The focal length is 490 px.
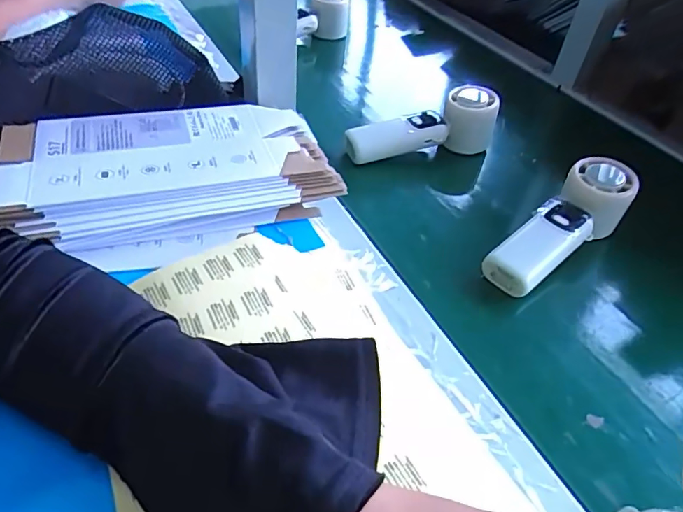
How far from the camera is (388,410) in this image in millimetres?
278

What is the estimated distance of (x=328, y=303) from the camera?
0.336 m

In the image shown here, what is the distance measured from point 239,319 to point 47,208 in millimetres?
155

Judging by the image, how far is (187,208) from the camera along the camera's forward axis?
0.375 metres

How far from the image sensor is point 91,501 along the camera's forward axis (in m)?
0.250

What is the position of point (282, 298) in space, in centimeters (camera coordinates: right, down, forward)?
(-3.9, 2.8, 32.9)

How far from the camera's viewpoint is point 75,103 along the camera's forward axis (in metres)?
0.420

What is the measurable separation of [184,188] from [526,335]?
0.932 feet

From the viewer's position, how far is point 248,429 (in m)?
0.204

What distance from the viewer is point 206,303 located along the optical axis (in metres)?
0.324

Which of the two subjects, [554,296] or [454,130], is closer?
[554,296]

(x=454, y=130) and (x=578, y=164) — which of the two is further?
(x=454, y=130)

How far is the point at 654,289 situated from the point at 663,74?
1.419 ft

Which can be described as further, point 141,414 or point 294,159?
point 294,159

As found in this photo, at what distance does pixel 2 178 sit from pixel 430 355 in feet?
1.103

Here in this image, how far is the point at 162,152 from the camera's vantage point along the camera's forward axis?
0.391 meters

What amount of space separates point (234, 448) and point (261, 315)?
0.121m

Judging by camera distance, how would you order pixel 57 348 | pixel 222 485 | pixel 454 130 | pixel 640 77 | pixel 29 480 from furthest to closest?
pixel 640 77
pixel 454 130
pixel 29 480
pixel 57 348
pixel 222 485

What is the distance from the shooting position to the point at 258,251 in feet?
1.190

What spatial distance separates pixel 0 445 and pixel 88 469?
0.180 ft

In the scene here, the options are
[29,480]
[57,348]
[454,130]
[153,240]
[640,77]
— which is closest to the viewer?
[57,348]

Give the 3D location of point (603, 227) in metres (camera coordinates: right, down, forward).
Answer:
(0.233, -0.025, 0.440)

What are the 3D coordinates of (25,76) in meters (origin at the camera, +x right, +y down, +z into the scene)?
(-0.262, -0.149, 0.410)
